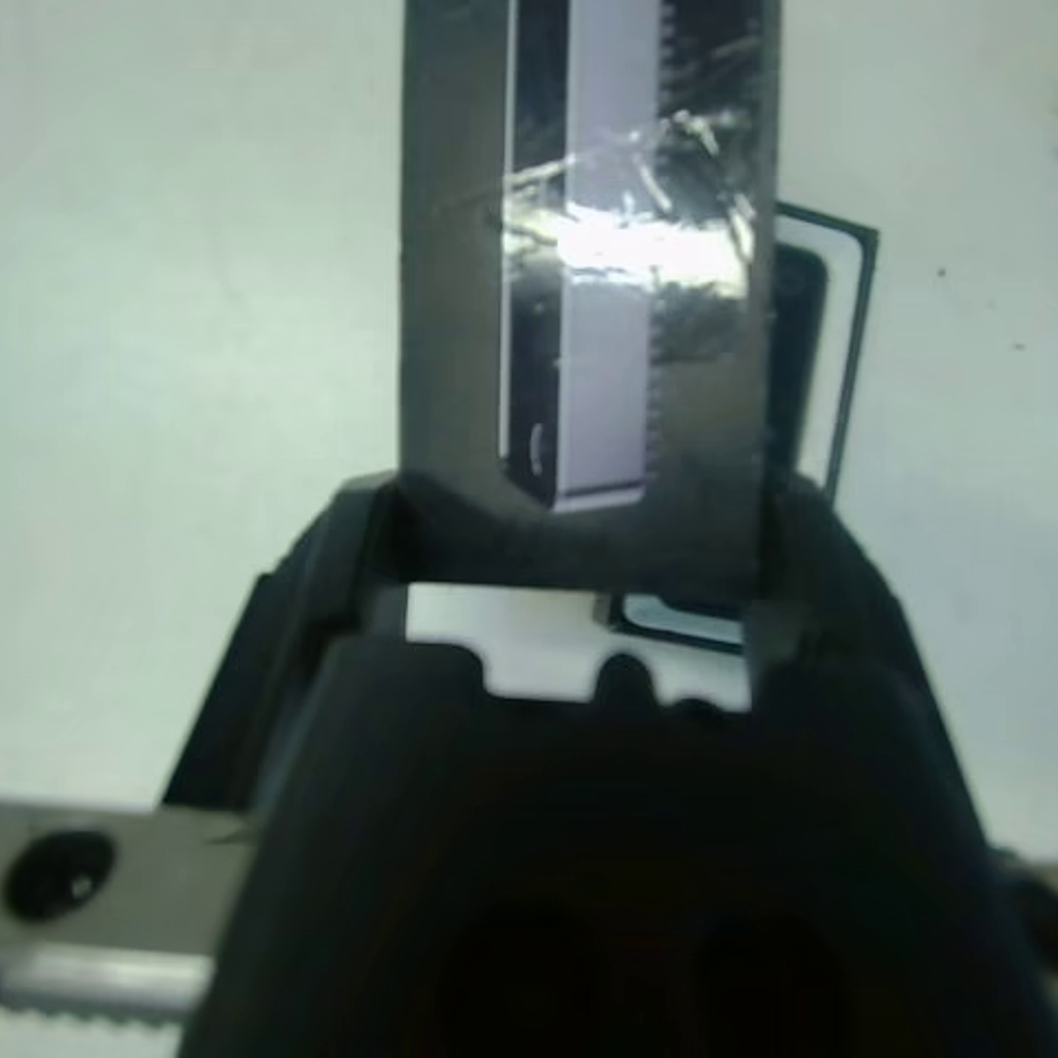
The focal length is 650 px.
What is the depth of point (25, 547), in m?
0.15
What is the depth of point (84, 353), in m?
0.15
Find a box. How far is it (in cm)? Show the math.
Pixel: (594, 137)
Edge pixels: (401, 290), (767, 300)
Size in pixels = sqrt((767 - 401)**2 + (300 - 290)**2) = 366 px
True size ~ 5.4 cm
Depth = focal length * true size / size in pixels = 650 * 5.4 / 366 = 9.6 cm
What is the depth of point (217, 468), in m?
0.15
